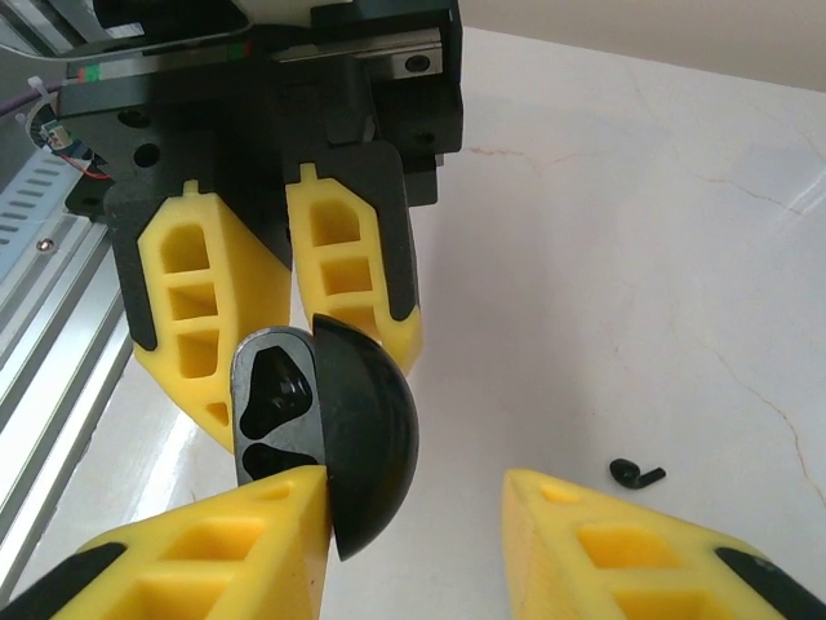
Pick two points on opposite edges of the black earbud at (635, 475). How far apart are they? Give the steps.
Physical span ≈ 2.8 cm
Endpoints: (610, 469), (657, 481)
Span in the image = √((657 - 610)² + (481 - 469)²) = 49 px
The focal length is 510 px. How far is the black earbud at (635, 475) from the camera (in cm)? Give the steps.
Depth = focal length · physical span / span in the image = 510 · 2.8 / 49 = 29.1 cm
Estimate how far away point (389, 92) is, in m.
0.129
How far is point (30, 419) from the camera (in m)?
0.272
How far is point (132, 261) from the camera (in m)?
0.113
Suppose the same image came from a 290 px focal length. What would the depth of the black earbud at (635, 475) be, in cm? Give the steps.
Depth = focal length · physical span / span in the image = 290 · 2.8 / 49 = 16.6 cm
